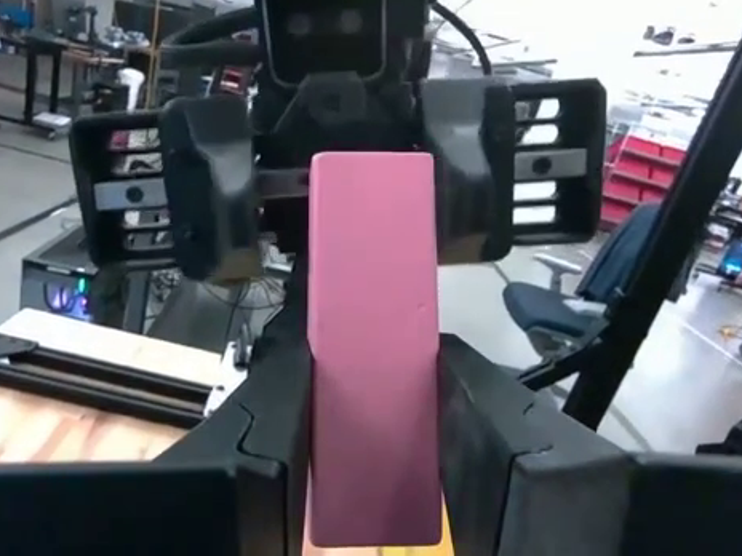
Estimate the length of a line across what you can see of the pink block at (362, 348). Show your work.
True size ≈ 2.4 cm
Edges: (311, 349), (439, 348)
Apparent size = √((439 - 311)² + (349 - 348)²) = 128 px
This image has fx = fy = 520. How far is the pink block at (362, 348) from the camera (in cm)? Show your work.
Distance = focal length · true size / apparent size = 520 · 2.4 / 128 = 9.8 cm
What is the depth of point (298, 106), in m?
0.179
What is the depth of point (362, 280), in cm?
9.6
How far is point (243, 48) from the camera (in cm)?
19.6
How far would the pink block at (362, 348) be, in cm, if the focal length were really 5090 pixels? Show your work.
Distance = focal length · true size / apparent size = 5090 · 2.4 / 128 = 95.4 cm
